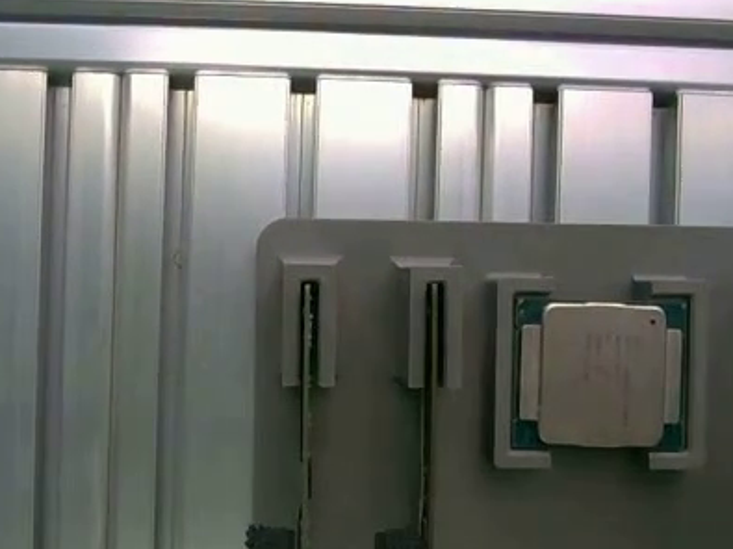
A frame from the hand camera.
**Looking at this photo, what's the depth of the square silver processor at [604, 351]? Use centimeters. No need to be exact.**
22

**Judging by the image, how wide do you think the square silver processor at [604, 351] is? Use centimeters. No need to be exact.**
4

